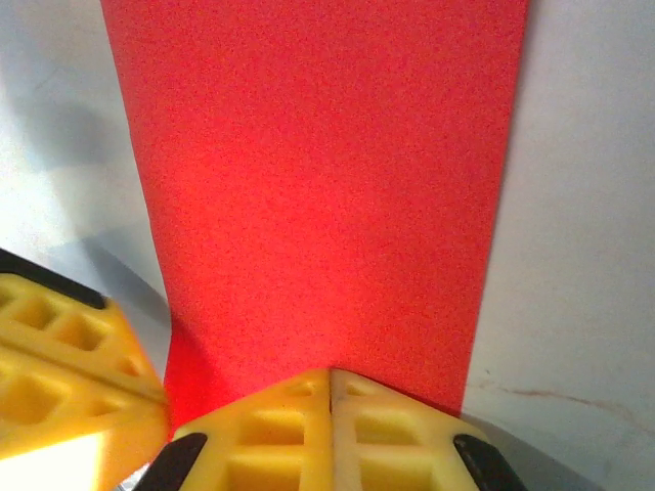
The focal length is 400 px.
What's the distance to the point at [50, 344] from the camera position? About 9.8 centimetres.
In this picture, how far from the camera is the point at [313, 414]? About 7.0 centimetres.
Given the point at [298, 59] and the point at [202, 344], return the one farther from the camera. The point at [202, 344].
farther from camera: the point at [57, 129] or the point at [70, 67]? The point at [57, 129].
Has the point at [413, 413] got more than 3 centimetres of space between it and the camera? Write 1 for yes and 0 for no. 1
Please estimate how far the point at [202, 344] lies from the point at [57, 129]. About 10.1 centimetres.
